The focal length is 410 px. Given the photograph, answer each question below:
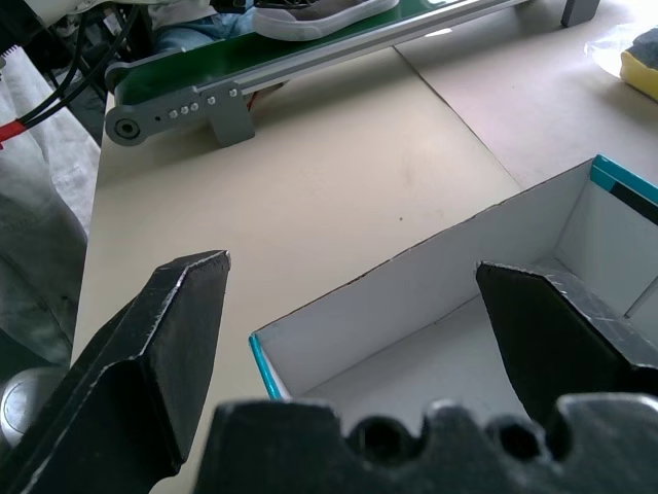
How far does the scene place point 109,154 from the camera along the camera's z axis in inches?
16.93

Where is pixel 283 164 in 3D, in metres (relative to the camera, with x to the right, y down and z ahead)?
(-0.039, -0.076, 0.387)

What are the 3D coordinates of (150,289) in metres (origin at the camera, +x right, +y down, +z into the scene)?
(-0.031, 0.008, 0.071)

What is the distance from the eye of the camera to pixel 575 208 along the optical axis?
25.4 centimetres

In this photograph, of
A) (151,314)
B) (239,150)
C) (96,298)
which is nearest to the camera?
(151,314)

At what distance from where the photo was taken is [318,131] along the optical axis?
1.364ft

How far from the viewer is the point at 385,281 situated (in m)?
0.212

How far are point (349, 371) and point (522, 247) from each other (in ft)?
0.453

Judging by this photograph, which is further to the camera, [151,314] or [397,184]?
[397,184]

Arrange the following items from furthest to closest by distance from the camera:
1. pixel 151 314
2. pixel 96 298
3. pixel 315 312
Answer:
pixel 96 298
pixel 315 312
pixel 151 314

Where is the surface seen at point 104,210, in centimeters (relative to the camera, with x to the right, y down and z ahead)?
(-20.2, -3.1, 37.1)

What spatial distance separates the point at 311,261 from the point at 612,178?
19.3cm

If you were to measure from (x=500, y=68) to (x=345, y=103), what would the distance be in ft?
0.594

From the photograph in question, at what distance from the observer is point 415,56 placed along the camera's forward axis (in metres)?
0.483

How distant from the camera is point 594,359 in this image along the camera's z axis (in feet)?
0.208

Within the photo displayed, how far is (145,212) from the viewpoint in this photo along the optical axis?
363 millimetres

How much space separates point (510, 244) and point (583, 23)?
1.334 ft

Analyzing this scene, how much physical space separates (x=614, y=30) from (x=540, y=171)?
0.253 m

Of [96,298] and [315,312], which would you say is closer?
[315,312]

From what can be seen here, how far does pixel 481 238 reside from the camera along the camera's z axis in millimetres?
232

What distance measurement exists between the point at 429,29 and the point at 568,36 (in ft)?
0.641

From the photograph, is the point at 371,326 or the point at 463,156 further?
the point at 463,156

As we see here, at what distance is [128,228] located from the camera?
350mm
